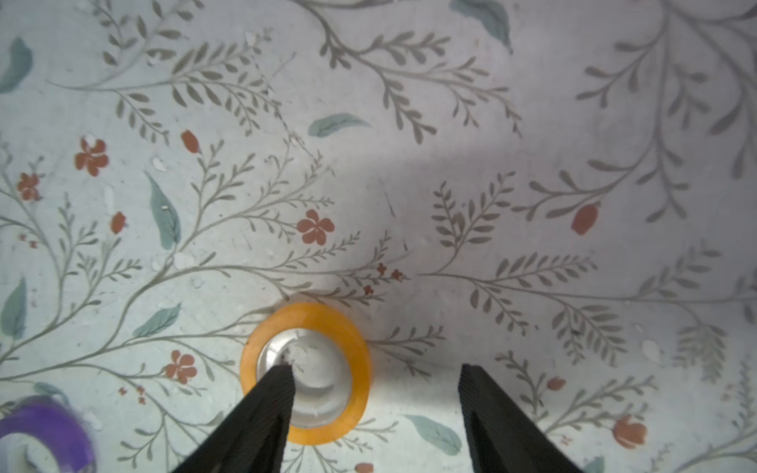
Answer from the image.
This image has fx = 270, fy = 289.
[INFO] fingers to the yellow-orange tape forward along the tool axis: 0.020 m
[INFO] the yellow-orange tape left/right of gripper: left
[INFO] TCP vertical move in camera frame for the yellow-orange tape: up
